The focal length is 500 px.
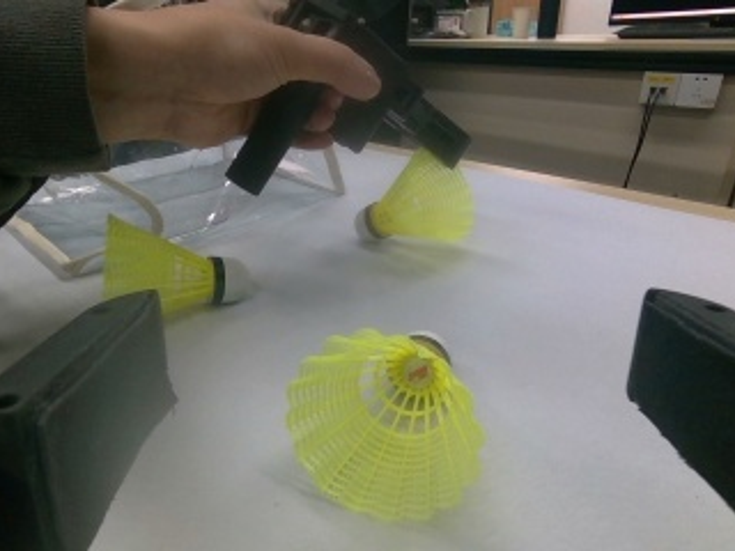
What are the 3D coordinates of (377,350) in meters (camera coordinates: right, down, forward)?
(0.003, 0.025, 0.171)

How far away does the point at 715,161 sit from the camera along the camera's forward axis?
54.67 inches

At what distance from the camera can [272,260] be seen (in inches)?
13.45

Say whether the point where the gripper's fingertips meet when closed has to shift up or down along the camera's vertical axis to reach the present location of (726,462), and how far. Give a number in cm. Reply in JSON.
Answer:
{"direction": "down", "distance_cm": 2.1}

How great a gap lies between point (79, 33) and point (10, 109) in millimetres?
40

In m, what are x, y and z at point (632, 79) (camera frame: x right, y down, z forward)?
(0.769, -0.570, 1.461)

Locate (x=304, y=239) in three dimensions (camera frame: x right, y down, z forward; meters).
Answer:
(-0.047, -0.027, 0.373)

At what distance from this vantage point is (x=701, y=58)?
4.379ft

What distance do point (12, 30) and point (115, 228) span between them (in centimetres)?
9.2

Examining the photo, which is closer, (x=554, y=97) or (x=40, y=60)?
(x=40, y=60)

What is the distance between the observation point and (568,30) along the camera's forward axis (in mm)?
1705

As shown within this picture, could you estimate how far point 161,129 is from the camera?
242 millimetres

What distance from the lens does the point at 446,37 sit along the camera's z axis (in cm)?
187.6

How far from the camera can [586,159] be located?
1.623 meters

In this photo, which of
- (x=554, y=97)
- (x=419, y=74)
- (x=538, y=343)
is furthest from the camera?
(x=419, y=74)

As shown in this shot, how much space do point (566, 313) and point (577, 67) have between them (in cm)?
153.9

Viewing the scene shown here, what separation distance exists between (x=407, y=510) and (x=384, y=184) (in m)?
0.370

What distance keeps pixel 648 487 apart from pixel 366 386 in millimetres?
105

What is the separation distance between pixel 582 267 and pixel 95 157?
0.929 ft

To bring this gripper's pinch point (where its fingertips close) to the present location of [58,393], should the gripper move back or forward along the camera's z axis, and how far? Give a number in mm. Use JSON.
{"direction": "back", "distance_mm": 53}

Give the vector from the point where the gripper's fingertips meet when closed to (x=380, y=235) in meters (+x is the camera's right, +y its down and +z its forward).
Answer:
(0.003, -0.036, 0.252)

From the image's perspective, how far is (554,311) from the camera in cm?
27.7

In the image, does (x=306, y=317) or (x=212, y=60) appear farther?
(x=306, y=317)

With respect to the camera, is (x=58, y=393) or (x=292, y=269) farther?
(x=292, y=269)

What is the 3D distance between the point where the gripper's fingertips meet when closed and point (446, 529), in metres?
0.092

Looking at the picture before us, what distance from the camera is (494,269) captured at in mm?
324

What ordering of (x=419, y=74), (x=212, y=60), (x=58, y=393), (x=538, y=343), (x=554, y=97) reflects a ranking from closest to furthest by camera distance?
(x=58, y=393)
(x=212, y=60)
(x=538, y=343)
(x=554, y=97)
(x=419, y=74)
